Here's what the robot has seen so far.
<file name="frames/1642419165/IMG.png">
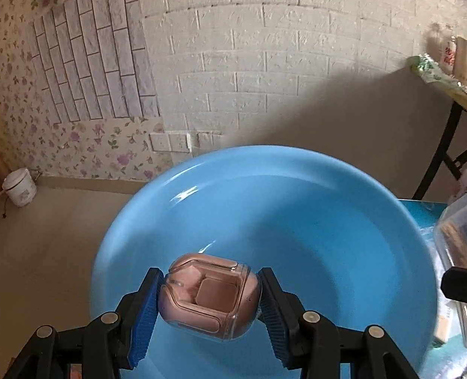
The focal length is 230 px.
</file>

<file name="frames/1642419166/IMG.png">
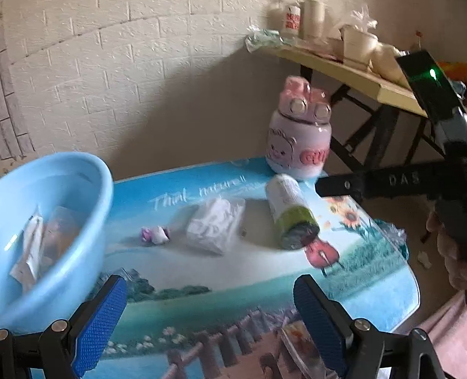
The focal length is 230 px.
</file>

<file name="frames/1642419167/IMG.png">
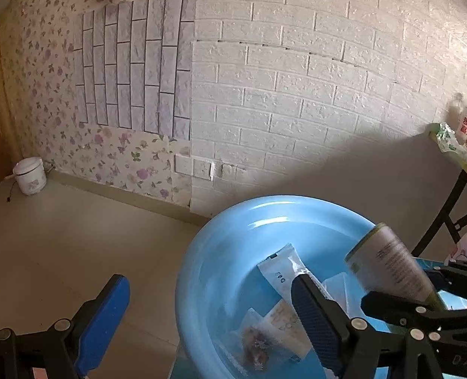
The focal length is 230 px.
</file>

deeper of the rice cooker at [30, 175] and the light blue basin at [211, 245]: rice cooker
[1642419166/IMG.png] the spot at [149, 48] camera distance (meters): 0.61
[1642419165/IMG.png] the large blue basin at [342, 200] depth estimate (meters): 0.21
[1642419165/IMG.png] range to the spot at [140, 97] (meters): 0.78
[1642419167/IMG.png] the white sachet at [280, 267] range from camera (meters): 0.25
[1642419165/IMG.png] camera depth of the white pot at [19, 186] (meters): 1.03
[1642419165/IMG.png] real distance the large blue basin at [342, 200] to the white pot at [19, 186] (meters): 1.70
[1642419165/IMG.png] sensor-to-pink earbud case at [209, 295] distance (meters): 0.09
